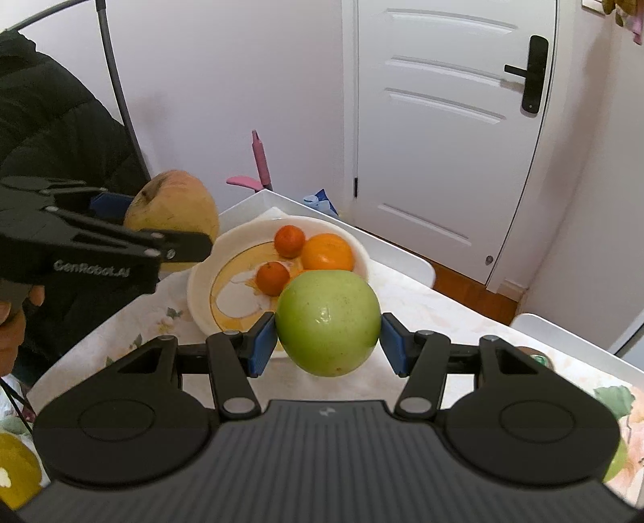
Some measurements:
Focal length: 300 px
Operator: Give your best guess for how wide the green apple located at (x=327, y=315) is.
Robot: Roughly 0.045 m.
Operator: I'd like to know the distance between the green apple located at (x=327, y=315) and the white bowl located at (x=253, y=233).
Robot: Roughly 0.280 m.
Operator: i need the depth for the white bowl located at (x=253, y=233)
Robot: Roughly 0.377 m.
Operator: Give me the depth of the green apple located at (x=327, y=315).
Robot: Roughly 0.117 m.
